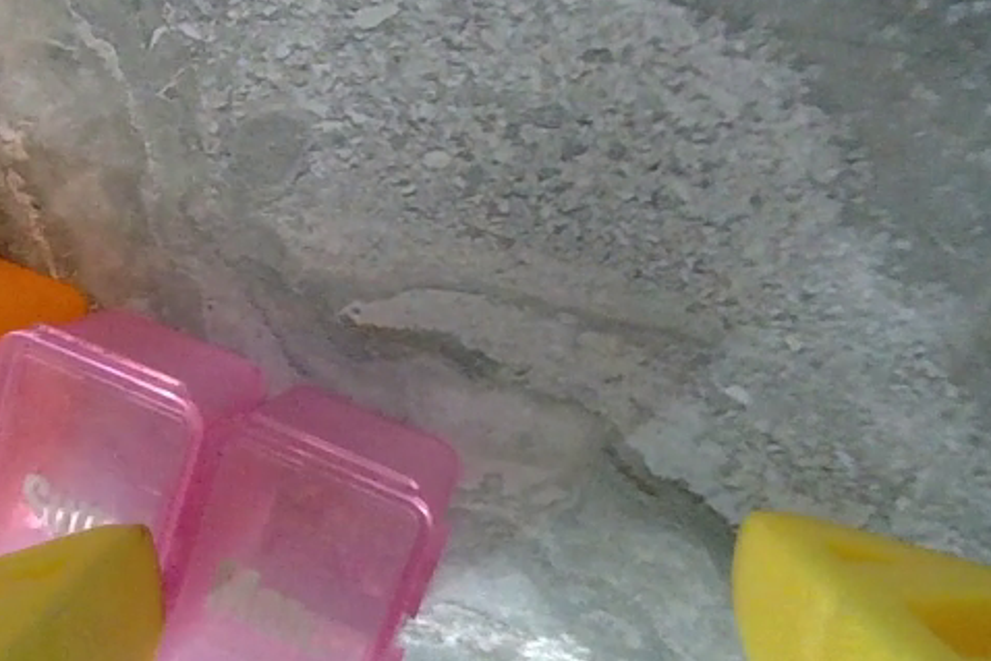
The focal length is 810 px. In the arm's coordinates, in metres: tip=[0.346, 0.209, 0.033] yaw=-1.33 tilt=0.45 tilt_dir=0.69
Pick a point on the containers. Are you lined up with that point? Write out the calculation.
Containers: at (83, 458)
Going straight down, the gripper lands at: (447, 558)
Error right in the picture: about -0.042 m
Error up in the picture: about 0.011 m
Picture right, in the arm's axes = (cos(yaw), sin(yaw)) = (cos(-1.33), sin(-1.33)) = (0.238, -0.971)
Picture up, in the arm's axes = (-sin(yaw), cos(yaw)) = (0.971, 0.238)
Move = error right * picture right + error up * picture up = -0.042 * (0.238, -0.971) + 0.011 * (0.971, 0.238) = (0.001, 0.043) m
Goal = tip + move = (0.346, 0.209) + (0.001, 0.043) = (0.347, 0.252) m
Length of the move = sqrt(0.001^2 + 0.043^2) = 0.043 m
Lined up (within 0.02 m)? 0.043 >= 0.02, so no
